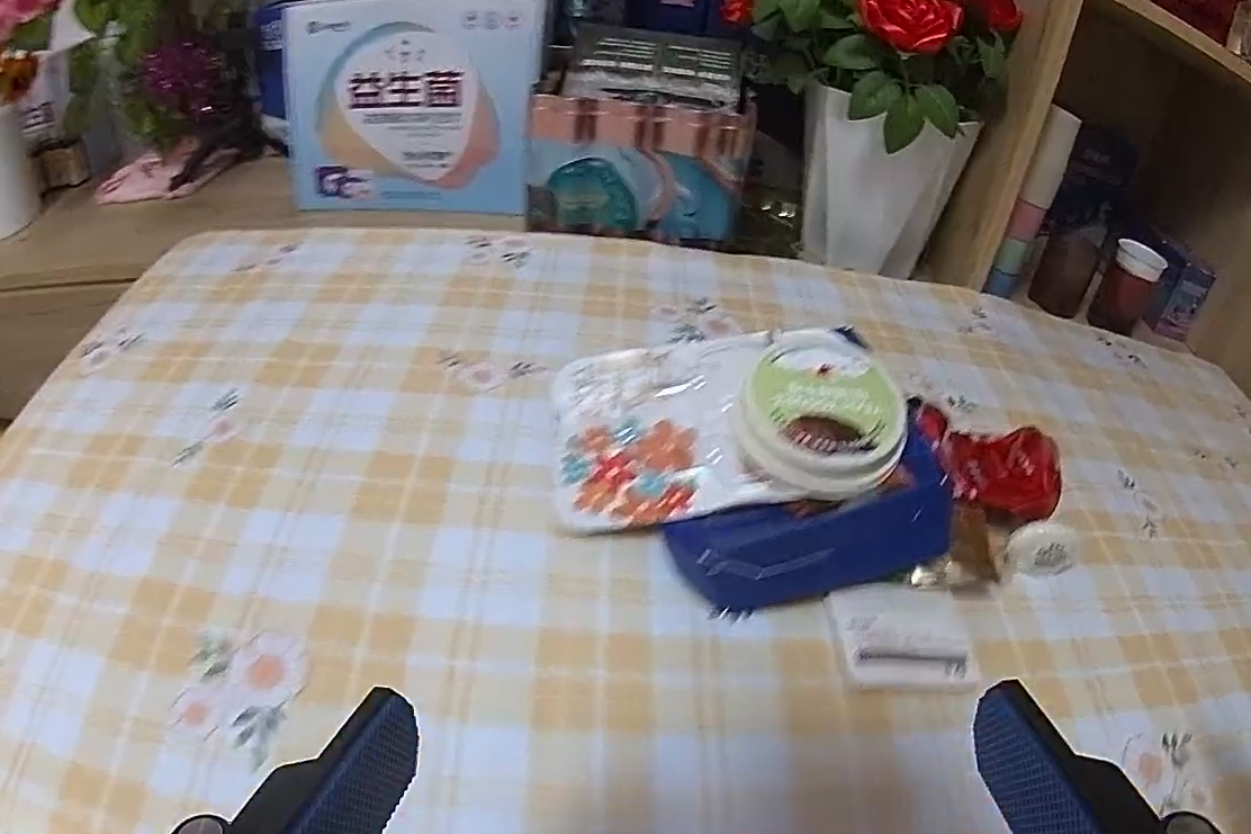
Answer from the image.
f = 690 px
Splitting the photo down the middle, which half would be safe to throw away if the pale blue box at pixel (411, 90) is needed, left or right?
(A) left (B) right

B

To bring the round yogurt tub at pixel (817, 415) to the middle of the view, should the viewport pan right or left?
(A) right (B) left

A

